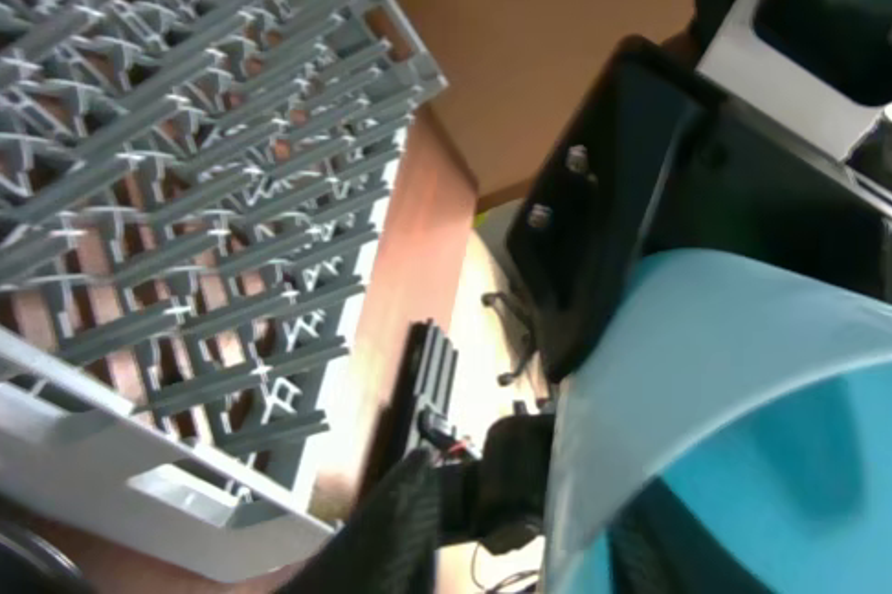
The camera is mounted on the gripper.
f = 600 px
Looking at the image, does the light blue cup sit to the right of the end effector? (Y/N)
Y
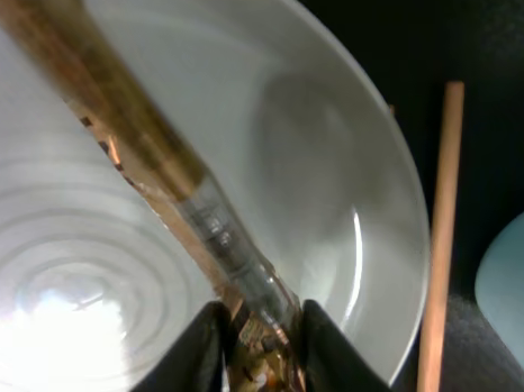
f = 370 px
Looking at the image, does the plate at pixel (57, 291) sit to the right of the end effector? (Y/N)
N
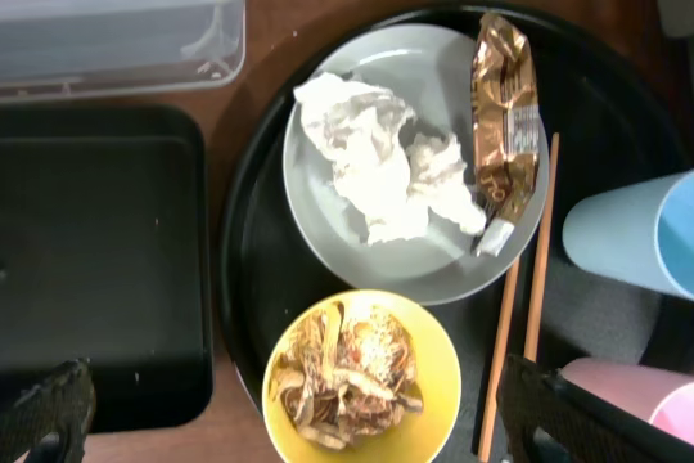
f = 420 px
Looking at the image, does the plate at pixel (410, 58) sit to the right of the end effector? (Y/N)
Y
